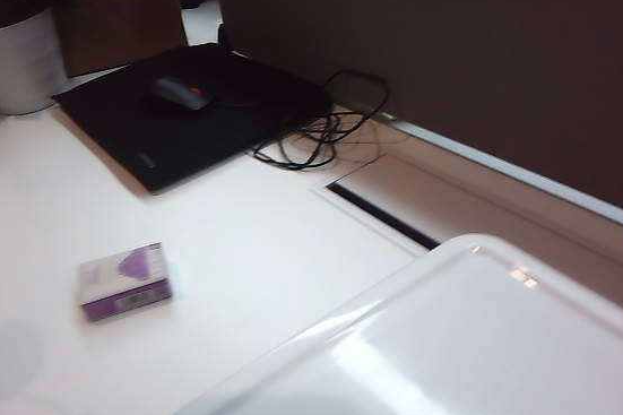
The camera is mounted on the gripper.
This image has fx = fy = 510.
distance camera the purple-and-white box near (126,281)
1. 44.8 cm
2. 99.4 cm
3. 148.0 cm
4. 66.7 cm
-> 1
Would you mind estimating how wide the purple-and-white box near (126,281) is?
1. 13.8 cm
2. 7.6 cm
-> 2
